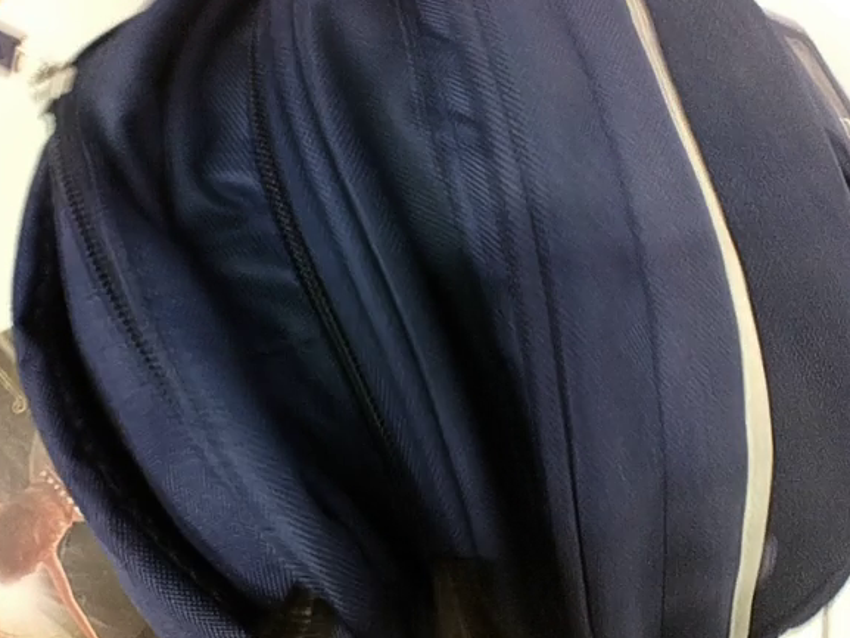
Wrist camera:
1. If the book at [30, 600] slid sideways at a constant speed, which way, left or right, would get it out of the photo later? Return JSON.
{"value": "right"}
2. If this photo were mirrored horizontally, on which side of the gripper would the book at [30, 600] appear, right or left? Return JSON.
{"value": "right"}
